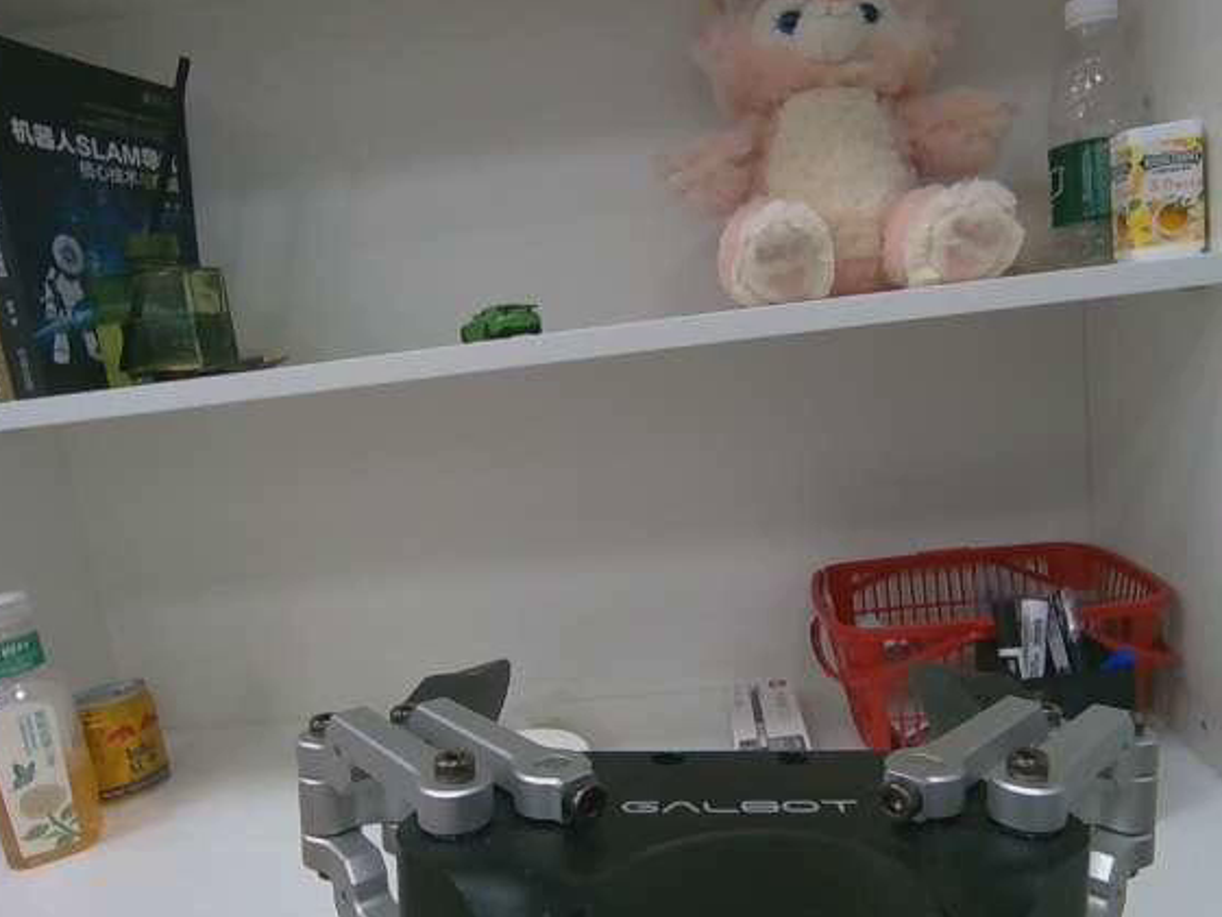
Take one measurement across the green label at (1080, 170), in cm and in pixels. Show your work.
Actual span ≈ 5.2 cm
Opposite edges: (1079, 143), (1083, 221)
Span in the image = √((1083 - 1079)² + (221 - 143)²) = 78 px
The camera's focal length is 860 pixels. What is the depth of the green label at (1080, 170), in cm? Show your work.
Depth = focal length · actual span / span in the image = 860 · 5.2 / 78 = 57.3 cm
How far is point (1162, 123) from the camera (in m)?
0.559
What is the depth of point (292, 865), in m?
0.604
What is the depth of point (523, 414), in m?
0.785
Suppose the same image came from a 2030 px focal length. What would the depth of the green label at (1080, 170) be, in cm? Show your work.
Depth = focal length · actual span / span in the image = 2030 · 5.2 / 78 = 135.3 cm
